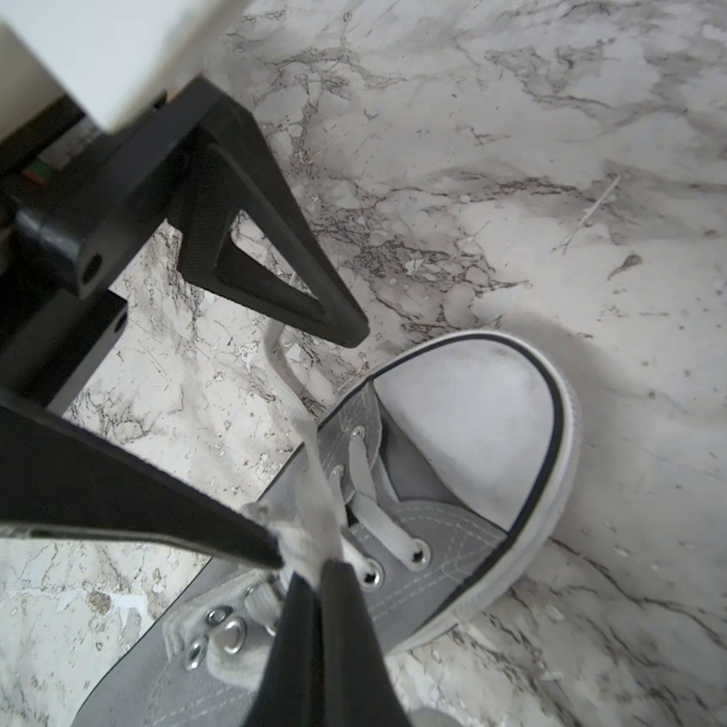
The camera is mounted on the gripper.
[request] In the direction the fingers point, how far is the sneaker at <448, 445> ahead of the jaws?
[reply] 4.9 cm
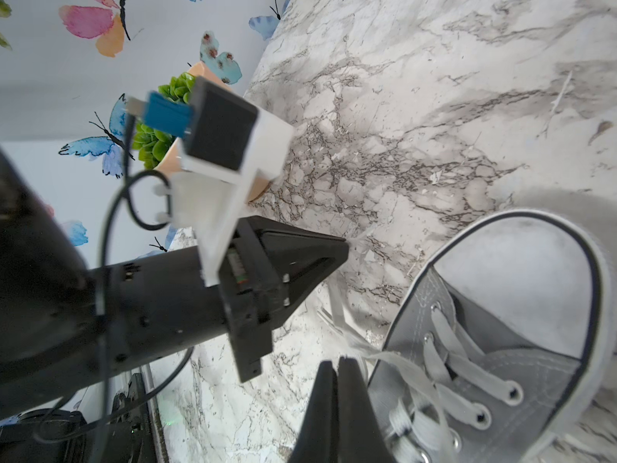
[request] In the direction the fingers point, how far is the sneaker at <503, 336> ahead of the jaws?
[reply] 2.2 cm
